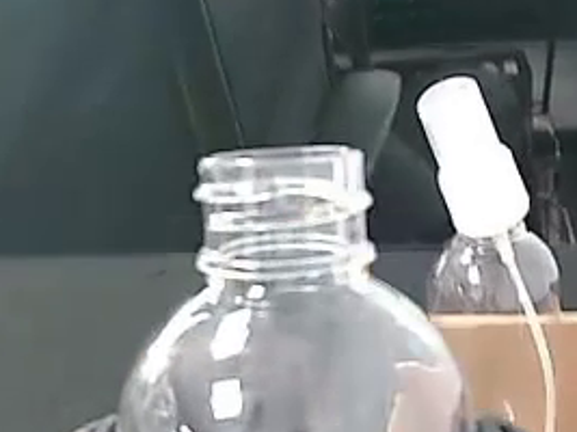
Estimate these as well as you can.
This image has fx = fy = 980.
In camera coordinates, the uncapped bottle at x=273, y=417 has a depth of 0.11 metres.
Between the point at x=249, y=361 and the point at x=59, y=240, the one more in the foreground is the point at x=249, y=361.
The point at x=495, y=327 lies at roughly 0.32 metres from the camera.
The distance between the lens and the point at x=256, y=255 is 0.12 metres.
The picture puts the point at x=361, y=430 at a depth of 0.11 metres.
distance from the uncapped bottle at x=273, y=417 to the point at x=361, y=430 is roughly 0.01 metres
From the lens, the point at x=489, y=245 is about 0.30 metres away.
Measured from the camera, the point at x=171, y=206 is 0.86 metres away.
